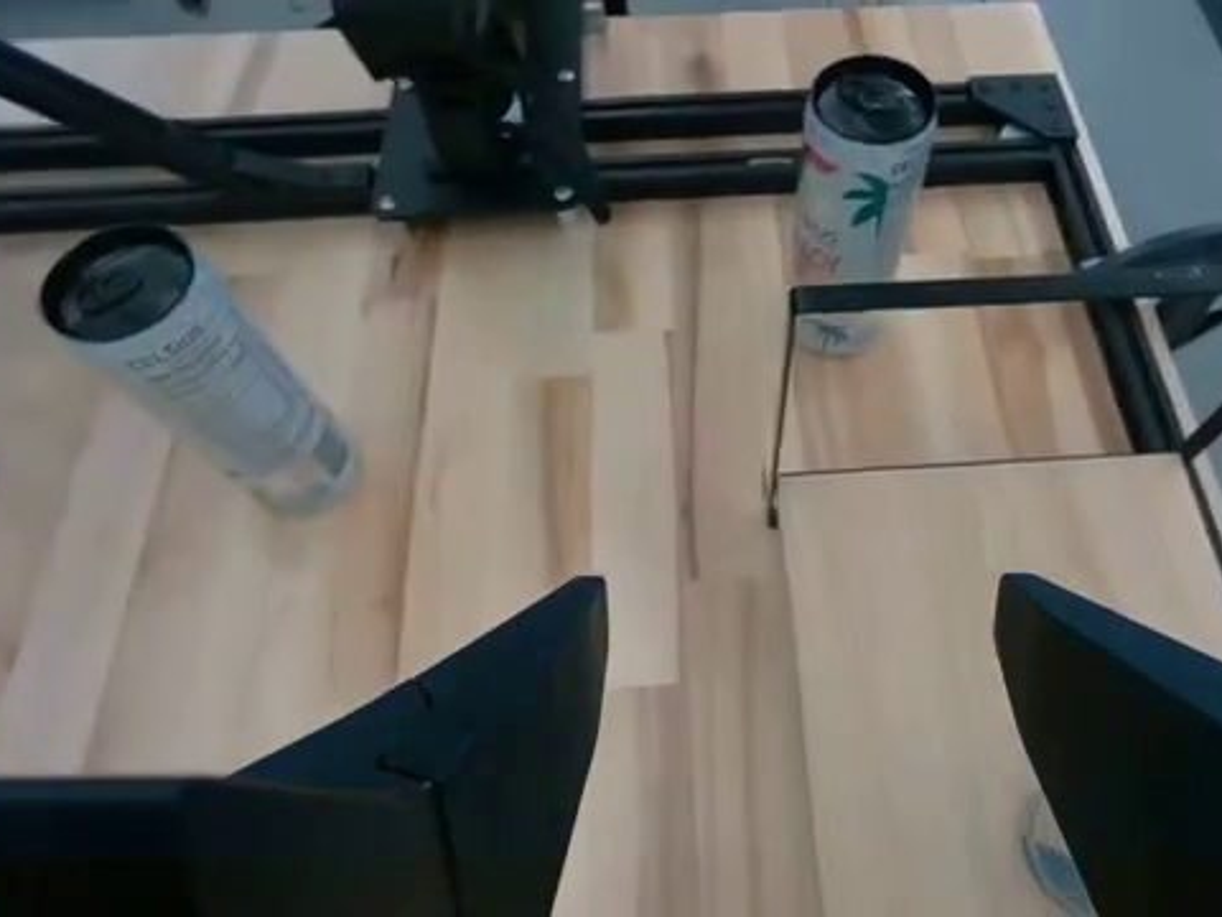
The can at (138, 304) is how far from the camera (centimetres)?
30.2
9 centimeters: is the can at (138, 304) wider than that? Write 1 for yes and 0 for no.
0
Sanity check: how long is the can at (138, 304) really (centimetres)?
15.7
